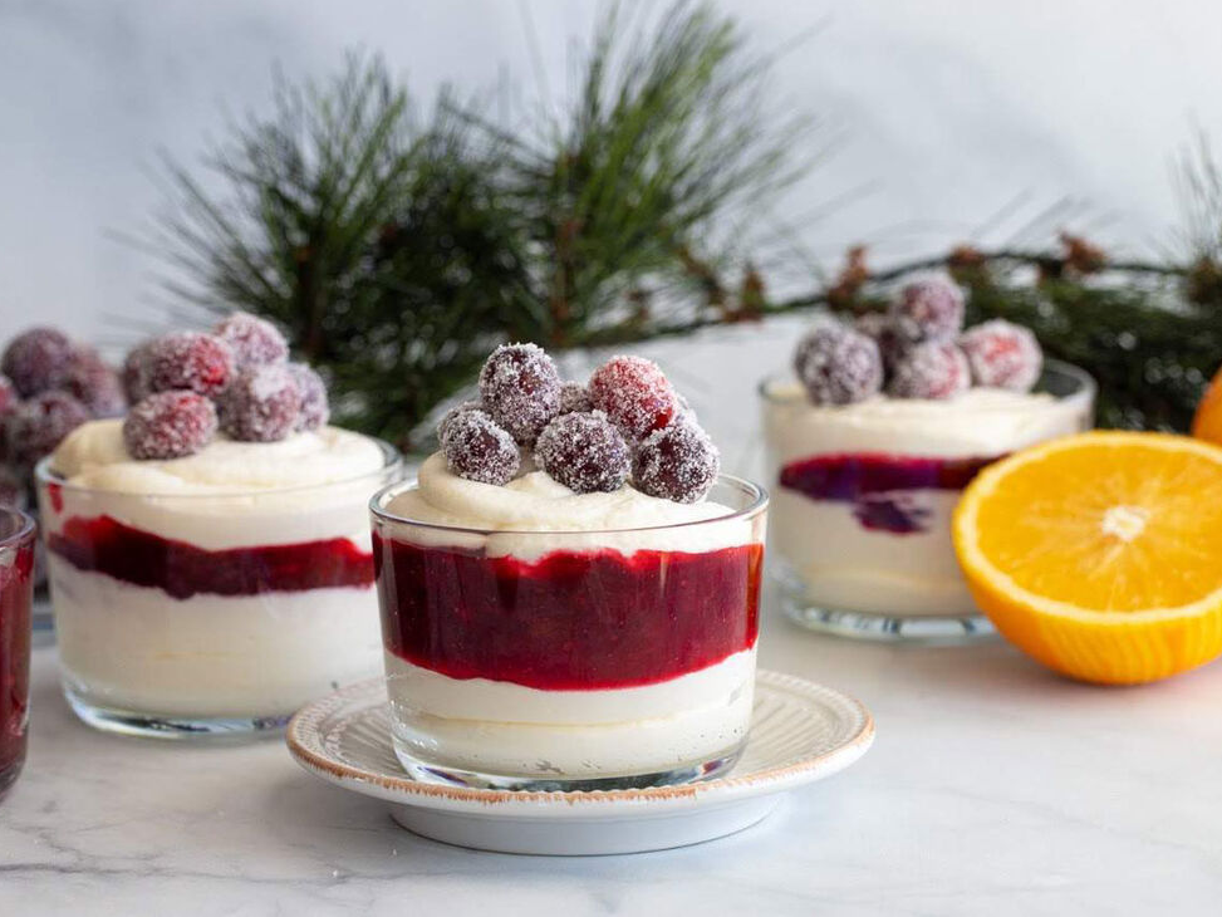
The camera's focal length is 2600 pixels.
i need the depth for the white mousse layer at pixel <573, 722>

about 0.572 m

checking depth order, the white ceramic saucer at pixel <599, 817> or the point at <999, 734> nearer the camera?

the white ceramic saucer at pixel <599, 817>

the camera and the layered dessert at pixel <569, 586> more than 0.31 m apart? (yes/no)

yes

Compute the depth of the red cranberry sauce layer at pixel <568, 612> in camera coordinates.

about 0.567 m

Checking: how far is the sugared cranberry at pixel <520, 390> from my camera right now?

about 0.589 m

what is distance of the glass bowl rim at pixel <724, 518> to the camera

about 0.579 m

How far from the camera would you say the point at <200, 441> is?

about 0.654 m

